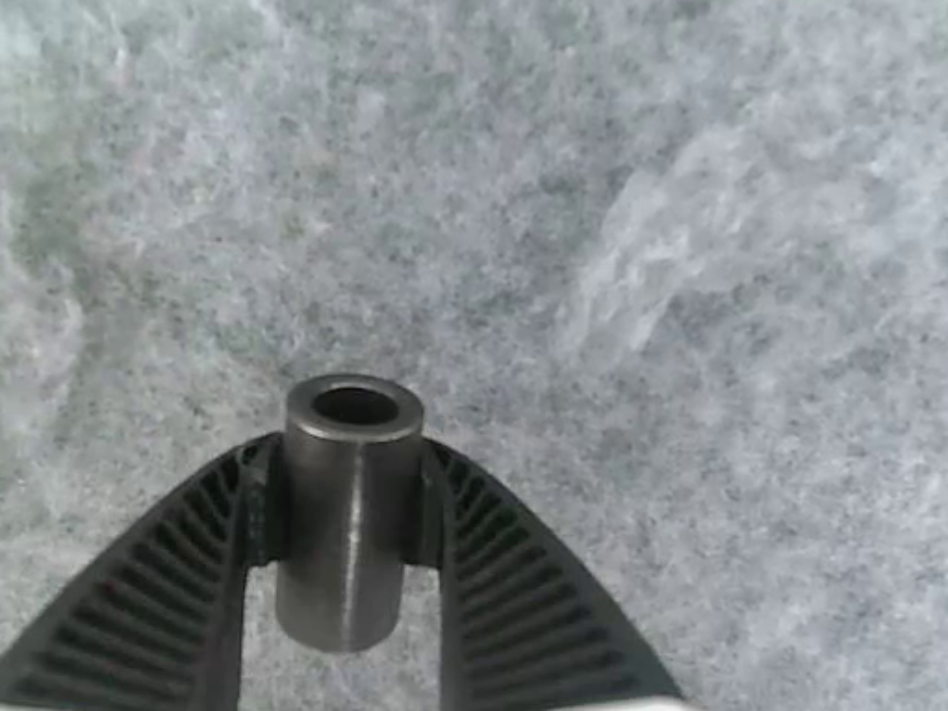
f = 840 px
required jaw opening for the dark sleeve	18 mm
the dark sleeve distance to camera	112 mm
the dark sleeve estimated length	39 mm
